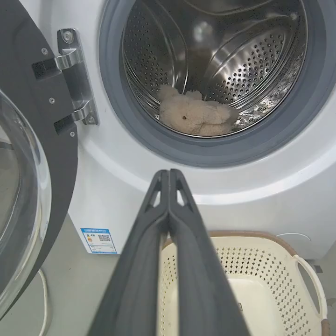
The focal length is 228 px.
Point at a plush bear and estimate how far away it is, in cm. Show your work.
Pixel: (195, 116)
Opposite edges: (160, 104), (234, 123)
Size in pixels = √((234 − 160)² + (123 − 104)²) = 76 px
Physical size ≈ 18.2 cm
Depth = focal length × physical size / size in pixels = 228 × 18.2 / 76 = 54.6 cm
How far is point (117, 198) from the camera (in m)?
0.47
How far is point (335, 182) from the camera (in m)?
0.40
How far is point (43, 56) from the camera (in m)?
0.26
